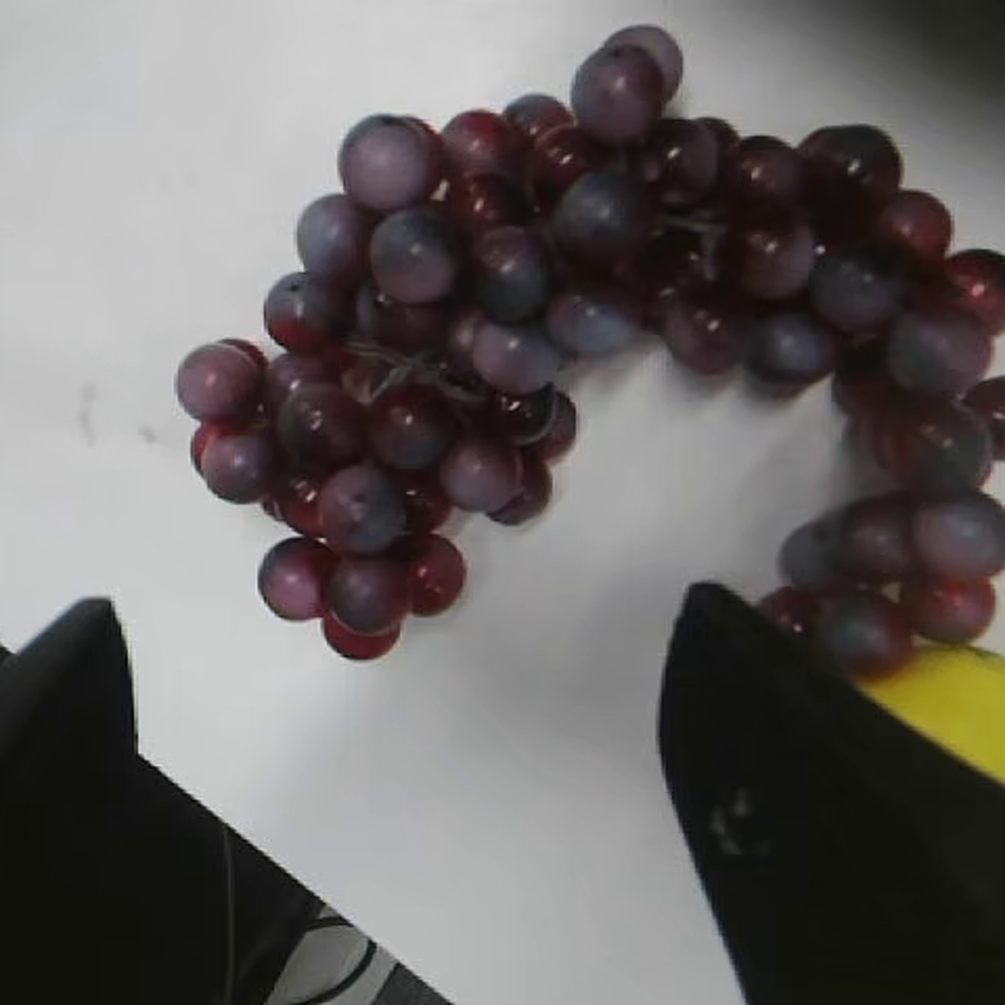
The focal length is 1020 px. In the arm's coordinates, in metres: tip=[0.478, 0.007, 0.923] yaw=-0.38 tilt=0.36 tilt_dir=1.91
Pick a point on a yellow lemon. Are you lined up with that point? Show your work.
Yellow lemon: at (983, 723)
Going straight down, the gripper lands at: (508, 507)
Offset right in the picture ≈ 0.089 m
Offset up in the picture ≈ -0.032 m
Picture right, in the arm's axes = (cos(yaw), sin(yaw)) = (cos(-0.38), sin(-0.38)) = (0.929, -0.371)
Picture up, in the arm's axes = (-sin(yaw), cos(yaw)) = (0.371, 0.929)
Move = offset right × picture right + offset up × picture up = 0.089 × (0.929, -0.371) + (-0.032) × (0.371, 0.929) = (0.071, -0.063) m
Goal = tip + move = (0.478, 0.007) + (0.071, -0.063) = (0.549, -0.056) m
Length of the move = √(0.071² + (-0.063)²) = 0.095 m
Lined up (within 0.02 m)? 0.095 ≥ 0.02, so no
